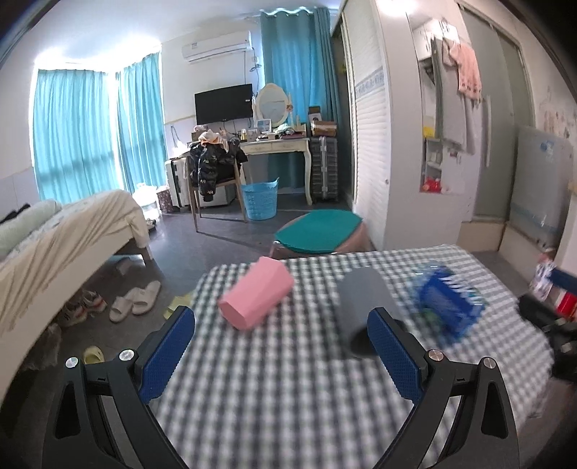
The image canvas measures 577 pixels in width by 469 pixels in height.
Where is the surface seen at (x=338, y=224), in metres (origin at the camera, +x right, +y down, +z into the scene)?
(0.178, -0.067, 0.669)

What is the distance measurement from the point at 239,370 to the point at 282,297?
12.2 centimetres

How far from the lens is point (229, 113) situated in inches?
88.52

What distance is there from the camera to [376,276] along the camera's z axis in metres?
0.259

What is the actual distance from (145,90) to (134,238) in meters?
2.602

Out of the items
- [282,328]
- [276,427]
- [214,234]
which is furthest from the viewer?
[214,234]

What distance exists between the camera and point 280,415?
0.565 feet

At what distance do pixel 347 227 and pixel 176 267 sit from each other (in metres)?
1.194

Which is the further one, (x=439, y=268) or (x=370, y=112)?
(x=370, y=112)

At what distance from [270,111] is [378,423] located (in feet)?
8.761

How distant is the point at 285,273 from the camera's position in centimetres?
30.7

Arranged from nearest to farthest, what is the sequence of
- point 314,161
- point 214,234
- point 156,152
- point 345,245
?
point 345,245
point 214,234
point 314,161
point 156,152

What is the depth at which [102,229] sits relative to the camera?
100.2 centimetres

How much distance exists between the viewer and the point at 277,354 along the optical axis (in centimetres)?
24.1

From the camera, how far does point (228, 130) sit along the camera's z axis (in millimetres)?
2395

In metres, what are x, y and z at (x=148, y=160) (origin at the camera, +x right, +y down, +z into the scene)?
(-1.977, -1.277, 2.701)

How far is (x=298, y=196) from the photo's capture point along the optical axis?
255.7 cm

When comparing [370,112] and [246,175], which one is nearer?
[370,112]

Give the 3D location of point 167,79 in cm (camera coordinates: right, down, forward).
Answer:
(-156.8, -228.5, 209.3)

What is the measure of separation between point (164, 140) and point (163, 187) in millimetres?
715

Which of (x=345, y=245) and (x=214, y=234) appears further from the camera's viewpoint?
(x=214, y=234)

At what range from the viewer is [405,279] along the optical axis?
1.105 ft

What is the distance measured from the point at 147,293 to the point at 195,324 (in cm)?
104.1
